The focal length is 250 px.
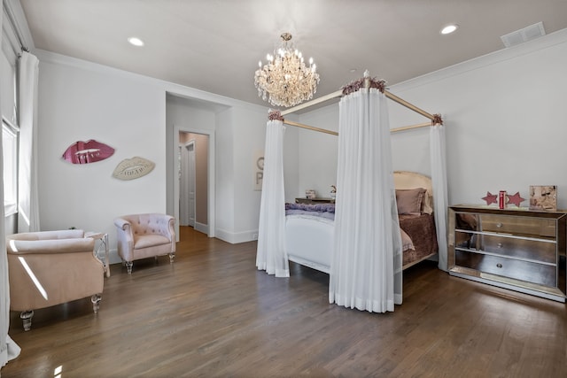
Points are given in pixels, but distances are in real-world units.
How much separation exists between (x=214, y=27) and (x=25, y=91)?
8.00 feet

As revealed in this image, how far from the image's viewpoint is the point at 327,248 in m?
3.06

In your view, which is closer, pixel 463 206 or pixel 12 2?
pixel 12 2

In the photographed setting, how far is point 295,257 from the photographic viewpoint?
11.7ft

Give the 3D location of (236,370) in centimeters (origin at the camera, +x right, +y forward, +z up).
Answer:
(-32, 172, -124)

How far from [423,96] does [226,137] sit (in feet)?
13.2

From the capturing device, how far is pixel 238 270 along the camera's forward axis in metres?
3.73

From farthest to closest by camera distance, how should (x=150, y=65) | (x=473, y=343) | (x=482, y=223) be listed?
1. (x=150, y=65)
2. (x=482, y=223)
3. (x=473, y=343)

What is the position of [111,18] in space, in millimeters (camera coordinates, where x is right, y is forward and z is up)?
(-1911, 2785, 1896)

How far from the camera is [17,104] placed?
311 cm

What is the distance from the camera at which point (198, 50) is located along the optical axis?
3.45 meters

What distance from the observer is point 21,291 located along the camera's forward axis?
2.14m

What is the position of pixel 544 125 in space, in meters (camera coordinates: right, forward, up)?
(3.37, 3.24, 0.82)

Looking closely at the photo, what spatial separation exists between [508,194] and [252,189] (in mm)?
4525

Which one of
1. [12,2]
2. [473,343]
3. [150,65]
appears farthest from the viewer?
[150,65]

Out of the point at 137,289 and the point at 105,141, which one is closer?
the point at 137,289

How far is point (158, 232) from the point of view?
13.9ft

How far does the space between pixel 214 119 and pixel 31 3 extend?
12.0 ft

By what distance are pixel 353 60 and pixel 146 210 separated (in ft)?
13.8

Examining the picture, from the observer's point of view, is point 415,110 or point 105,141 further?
point 105,141

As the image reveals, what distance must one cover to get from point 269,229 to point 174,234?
5.39 ft

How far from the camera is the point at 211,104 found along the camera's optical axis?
5406 millimetres

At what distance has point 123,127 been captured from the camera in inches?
165
